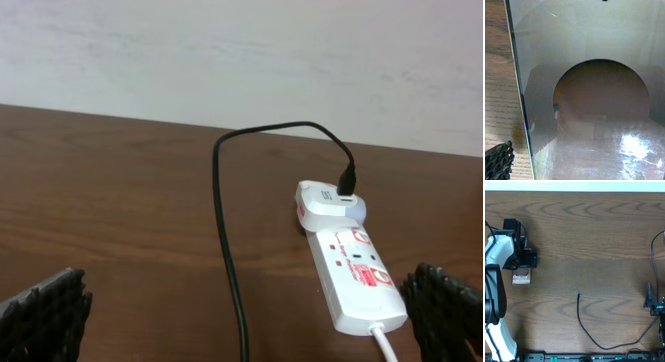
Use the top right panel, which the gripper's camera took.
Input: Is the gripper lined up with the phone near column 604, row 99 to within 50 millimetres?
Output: yes
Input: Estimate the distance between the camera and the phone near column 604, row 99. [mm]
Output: 85
